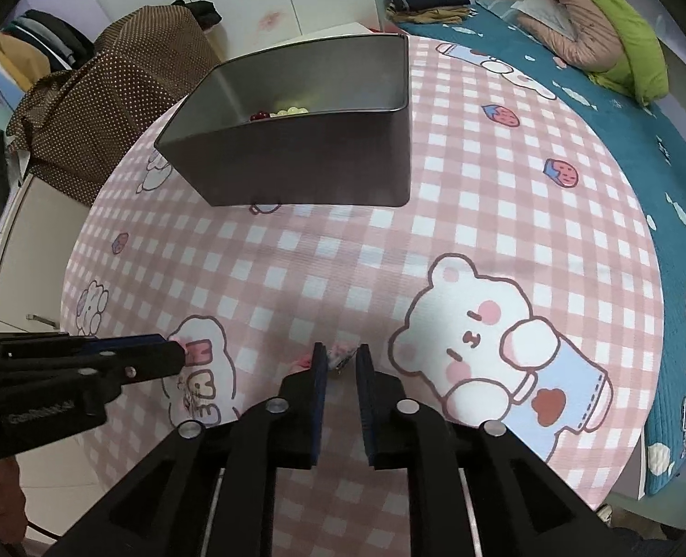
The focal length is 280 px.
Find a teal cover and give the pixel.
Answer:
(638, 120)

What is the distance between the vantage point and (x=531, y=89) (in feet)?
0.59

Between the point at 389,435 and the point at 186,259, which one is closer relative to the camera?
the point at 389,435

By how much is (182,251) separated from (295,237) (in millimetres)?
88

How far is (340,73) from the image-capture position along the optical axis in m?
0.16

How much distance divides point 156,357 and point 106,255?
177 mm

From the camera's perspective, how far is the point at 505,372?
11.6 cm

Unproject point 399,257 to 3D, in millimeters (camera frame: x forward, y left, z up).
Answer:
(148, -30, 11)

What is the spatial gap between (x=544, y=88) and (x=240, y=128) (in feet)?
0.92

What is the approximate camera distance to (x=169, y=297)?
16.9 cm

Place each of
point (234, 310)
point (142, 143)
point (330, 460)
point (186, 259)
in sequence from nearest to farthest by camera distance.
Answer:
point (330, 460) < point (234, 310) < point (186, 259) < point (142, 143)

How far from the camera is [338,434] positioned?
0.12 m

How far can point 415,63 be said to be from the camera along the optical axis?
21.3 centimetres

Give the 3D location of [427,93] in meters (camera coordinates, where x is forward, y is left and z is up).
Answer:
(0.192, -0.070, 0.153)

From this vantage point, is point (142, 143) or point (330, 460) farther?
point (142, 143)

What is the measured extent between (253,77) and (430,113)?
5.45 inches

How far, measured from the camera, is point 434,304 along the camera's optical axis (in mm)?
135

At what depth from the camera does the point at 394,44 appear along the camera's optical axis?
0.13m
